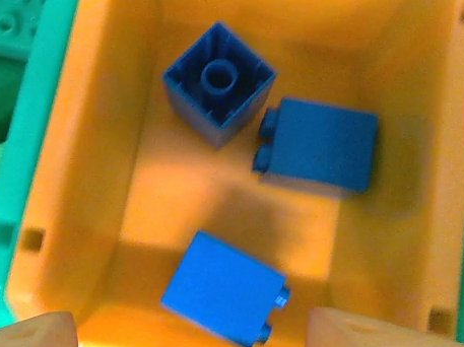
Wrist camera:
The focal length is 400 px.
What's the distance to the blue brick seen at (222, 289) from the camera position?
Roughly 15.0 centimetres
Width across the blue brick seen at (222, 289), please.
Roughly 3.8 centimetres
